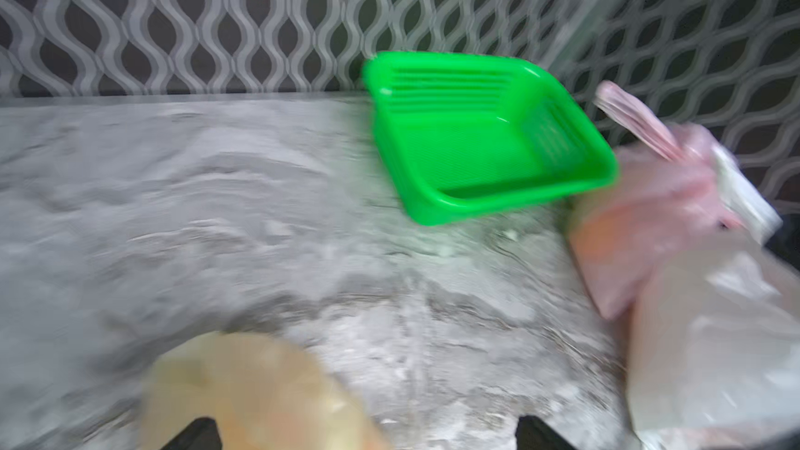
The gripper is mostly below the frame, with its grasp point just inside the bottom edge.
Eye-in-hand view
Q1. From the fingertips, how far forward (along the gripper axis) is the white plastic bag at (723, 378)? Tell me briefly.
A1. Approx. 0.167 m.

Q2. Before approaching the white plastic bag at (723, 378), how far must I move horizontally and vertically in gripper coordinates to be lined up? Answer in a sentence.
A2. Move the gripper 0.359 m right and 0.154 m down.

